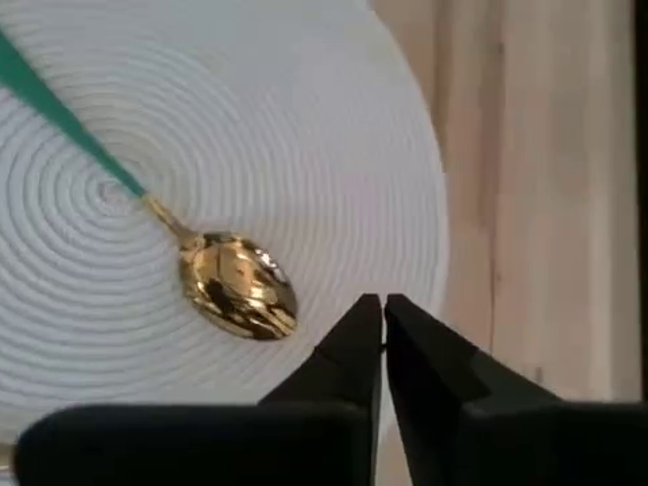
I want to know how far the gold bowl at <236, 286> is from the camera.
0.218m
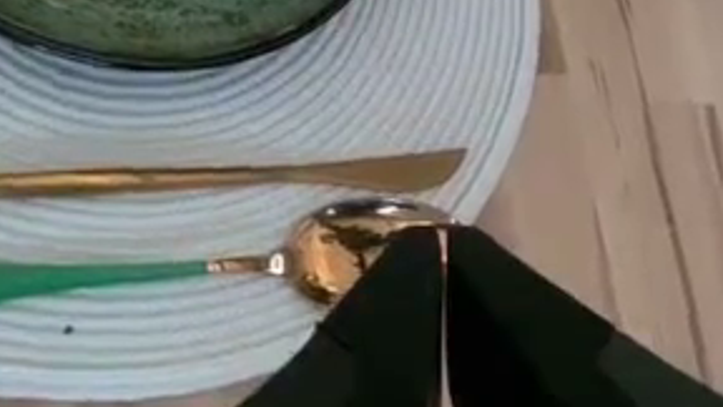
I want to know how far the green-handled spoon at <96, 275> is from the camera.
0.275m
